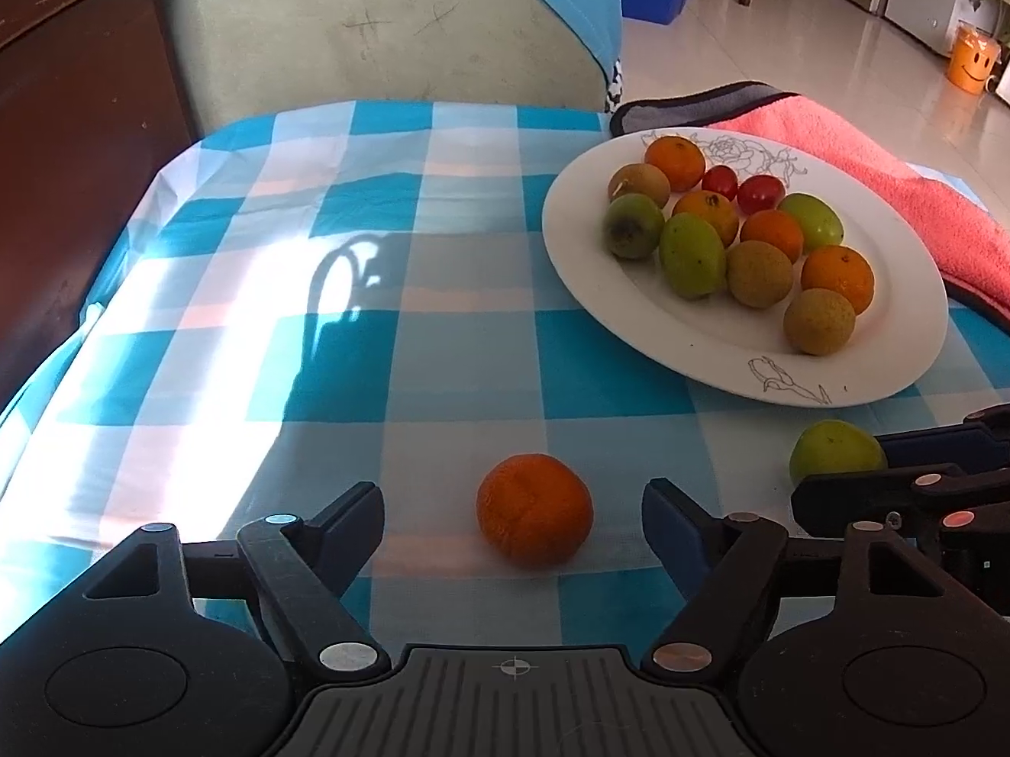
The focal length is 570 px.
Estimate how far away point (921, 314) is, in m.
0.214
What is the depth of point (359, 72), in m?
0.350
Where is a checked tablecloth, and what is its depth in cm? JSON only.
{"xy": [395, 315], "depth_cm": 23.4}
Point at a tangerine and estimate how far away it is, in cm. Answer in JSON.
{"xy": [534, 508], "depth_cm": 15.2}
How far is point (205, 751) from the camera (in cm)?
4.0
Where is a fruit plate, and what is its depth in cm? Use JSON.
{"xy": [891, 315], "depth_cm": 21.9}
